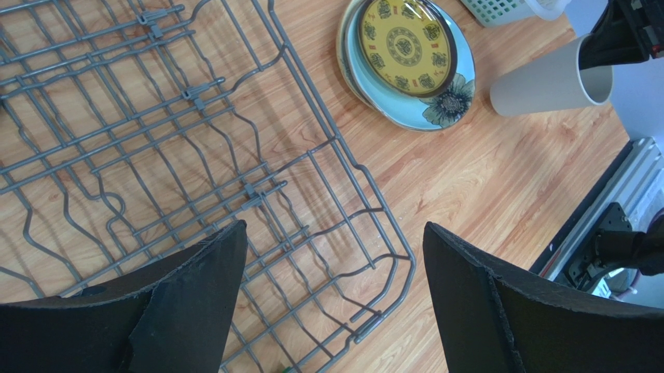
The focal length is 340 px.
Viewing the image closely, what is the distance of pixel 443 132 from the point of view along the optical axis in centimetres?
49.1

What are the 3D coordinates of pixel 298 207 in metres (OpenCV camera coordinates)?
(-0.045, 0.021, 0.395)

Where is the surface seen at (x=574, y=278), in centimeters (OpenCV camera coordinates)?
(40.2, 15.0, 56.3)

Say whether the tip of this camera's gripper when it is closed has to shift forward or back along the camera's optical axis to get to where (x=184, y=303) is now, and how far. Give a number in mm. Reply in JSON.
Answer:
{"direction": "back", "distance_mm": 61}

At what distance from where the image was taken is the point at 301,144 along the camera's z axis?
40.4 centimetres

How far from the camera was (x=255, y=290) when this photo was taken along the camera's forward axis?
365 mm

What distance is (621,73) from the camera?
0.652 m

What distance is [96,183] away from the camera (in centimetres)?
31.8

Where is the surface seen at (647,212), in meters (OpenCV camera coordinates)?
(0.623, 0.046, 0.669)

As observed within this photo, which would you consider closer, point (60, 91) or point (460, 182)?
point (60, 91)

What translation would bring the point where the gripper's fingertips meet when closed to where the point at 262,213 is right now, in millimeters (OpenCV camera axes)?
(-82, 8, 227)

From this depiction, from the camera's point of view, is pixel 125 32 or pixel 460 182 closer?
pixel 125 32

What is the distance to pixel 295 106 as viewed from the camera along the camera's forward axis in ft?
1.329

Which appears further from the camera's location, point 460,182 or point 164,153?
point 460,182

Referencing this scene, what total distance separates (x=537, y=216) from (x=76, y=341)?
62.3 centimetres

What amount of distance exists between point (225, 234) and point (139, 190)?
0.854 ft

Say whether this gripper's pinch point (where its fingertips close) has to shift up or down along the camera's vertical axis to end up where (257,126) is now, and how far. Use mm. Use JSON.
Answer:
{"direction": "up", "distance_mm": 92}

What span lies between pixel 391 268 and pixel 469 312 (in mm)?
324

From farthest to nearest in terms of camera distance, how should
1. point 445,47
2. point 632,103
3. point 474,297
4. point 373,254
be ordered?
point 632,103 > point 445,47 > point 373,254 > point 474,297

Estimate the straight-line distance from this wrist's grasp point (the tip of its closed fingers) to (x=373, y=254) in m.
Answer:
0.289

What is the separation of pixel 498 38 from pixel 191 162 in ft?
1.707

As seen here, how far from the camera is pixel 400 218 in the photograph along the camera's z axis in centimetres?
44.8

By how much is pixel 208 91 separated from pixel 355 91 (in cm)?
16.8

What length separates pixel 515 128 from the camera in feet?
1.810

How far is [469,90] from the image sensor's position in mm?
468

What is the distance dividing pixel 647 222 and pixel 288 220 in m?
0.733

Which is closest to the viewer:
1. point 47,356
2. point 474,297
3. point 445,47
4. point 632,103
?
point 47,356
